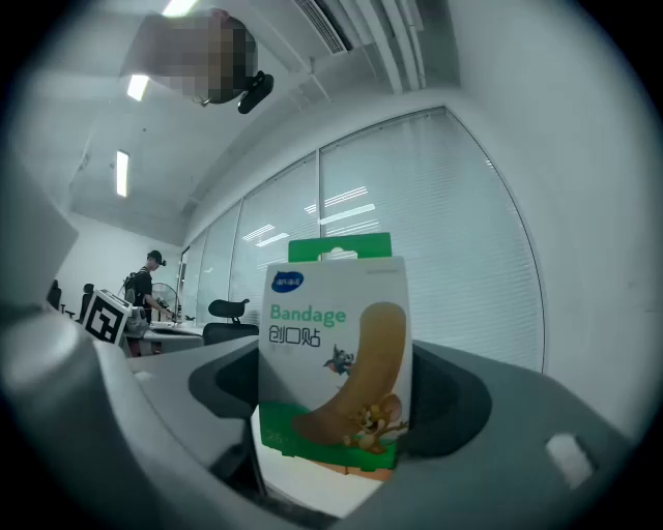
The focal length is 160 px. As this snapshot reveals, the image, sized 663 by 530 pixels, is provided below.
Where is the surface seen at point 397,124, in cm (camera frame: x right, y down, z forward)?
(43.7, -93.6, 81.0)

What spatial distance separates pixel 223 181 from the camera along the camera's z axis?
2.149m

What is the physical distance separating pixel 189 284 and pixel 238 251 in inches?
70.18

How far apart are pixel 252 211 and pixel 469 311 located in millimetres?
1762

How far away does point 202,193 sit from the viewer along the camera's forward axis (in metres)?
2.480

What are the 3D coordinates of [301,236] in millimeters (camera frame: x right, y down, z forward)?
(-200, -172, 1002)

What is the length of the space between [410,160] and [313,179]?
0.678 metres

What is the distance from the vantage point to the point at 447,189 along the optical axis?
2.015 feet

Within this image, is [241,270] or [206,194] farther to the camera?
[206,194]

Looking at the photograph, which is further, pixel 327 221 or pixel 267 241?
pixel 267 241

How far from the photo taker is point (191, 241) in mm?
2421

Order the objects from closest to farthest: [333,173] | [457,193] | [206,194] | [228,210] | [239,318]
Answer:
[457,193]
[333,173]
[239,318]
[228,210]
[206,194]

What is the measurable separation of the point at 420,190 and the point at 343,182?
0.472m

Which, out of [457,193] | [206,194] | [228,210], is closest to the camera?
[457,193]

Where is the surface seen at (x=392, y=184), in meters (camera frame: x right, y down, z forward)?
(0.322, -0.423, 0.768)

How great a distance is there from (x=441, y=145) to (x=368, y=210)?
596mm

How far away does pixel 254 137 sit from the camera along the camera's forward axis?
172.2 cm

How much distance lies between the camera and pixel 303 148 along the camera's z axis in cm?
123.0

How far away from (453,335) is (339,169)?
1.137 m

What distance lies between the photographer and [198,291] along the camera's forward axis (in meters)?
1.790

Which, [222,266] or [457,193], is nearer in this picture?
[457,193]

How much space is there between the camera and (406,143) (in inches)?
30.25

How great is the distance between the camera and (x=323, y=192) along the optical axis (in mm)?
1003
